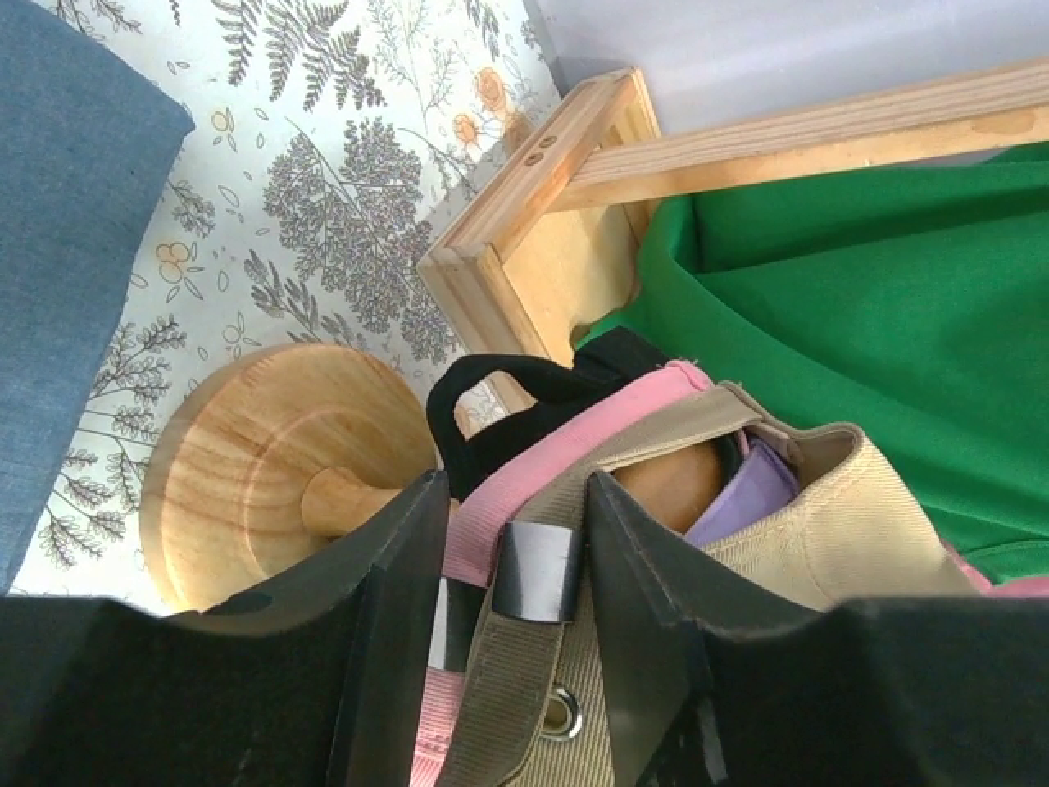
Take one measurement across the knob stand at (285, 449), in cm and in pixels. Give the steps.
Actual size ≈ 13.8 cm
Edges: (140, 535), (403, 381)
Size in pixels = √((403 − 140)² + (535 − 381)²) = 305 px
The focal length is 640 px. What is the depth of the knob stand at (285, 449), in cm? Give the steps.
Distance from the camera = focal length × actual size / size in pixels = 640 × 13.8 / 305 = 29.0 cm
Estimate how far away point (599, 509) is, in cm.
12.1
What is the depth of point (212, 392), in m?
0.27
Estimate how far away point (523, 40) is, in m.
0.43
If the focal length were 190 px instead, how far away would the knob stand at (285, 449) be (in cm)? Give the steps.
Distance from the camera = focal length × actual size / size in pixels = 190 × 13.8 / 305 = 8.6 cm
